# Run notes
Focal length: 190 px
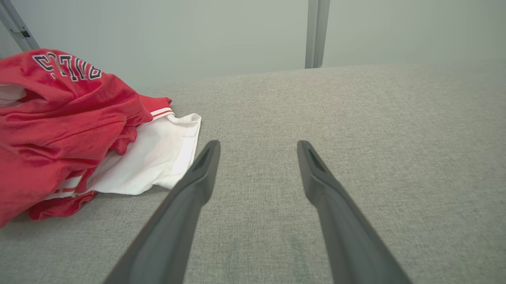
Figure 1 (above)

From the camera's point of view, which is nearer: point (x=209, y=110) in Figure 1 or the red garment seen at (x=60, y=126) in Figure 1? The red garment seen at (x=60, y=126) in Figure 1 is closest.
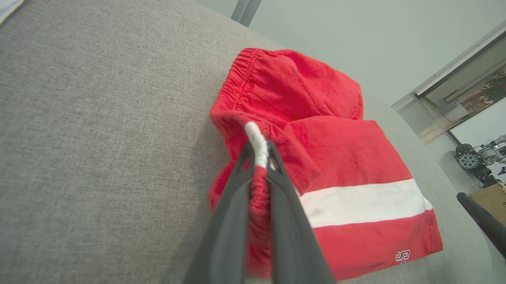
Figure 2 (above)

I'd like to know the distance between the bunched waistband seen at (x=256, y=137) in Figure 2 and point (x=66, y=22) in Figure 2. Best guess: 7.4 inches.
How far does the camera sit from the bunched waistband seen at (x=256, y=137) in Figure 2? The depth is 3.6 inches.
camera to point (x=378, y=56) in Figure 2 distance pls 32.7 inches from the camera.
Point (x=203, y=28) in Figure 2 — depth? Estimated at 9.9 inches.
